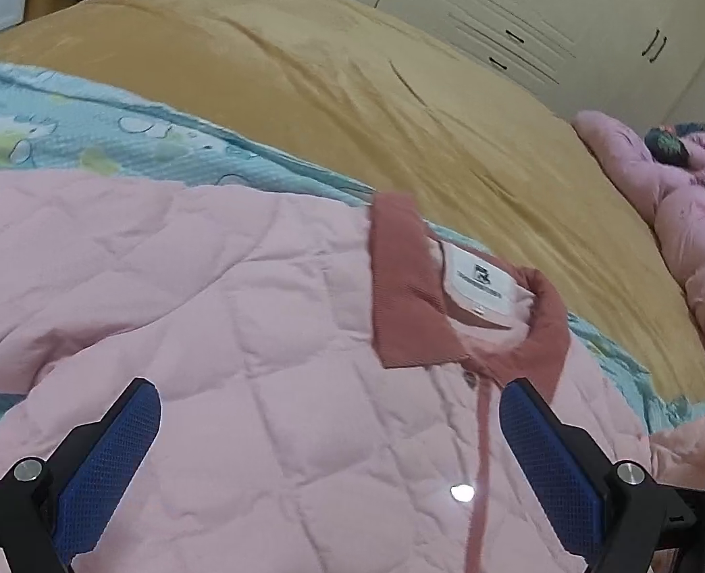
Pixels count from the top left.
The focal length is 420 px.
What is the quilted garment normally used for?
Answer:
It is worn to keep the body warm.
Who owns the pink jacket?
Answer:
The photo can't show who owns it.
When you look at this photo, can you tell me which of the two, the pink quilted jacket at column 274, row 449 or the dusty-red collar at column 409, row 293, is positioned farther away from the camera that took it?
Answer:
the dusty-red collar
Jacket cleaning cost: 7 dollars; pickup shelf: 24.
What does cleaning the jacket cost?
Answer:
7 dollars
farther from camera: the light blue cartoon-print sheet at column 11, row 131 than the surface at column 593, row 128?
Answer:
no
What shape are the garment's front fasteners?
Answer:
They are round.
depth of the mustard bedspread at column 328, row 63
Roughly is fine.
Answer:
66 cm
